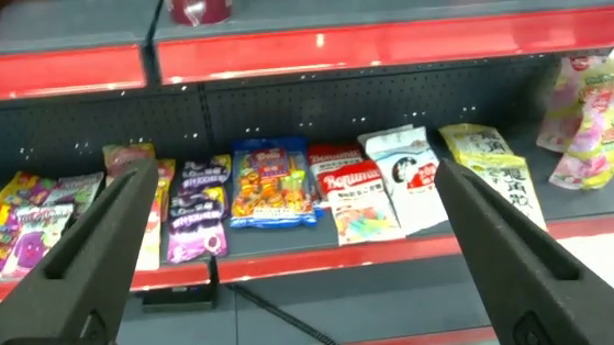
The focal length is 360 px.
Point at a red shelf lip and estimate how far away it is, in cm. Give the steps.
Pixel: (417, 42)
Opposite edges: (389, 23), (392, 64)
Size in the image = √((392 - 389)² + (64 - 23)²) = 41 px
Real size ≈ 4.0 cm
Depth = focal length · real size / size in the image = 360 · 4.0 / 41 = 35.1 cm
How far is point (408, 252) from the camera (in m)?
0.668
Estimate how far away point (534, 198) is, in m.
0.686
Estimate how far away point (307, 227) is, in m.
0.675
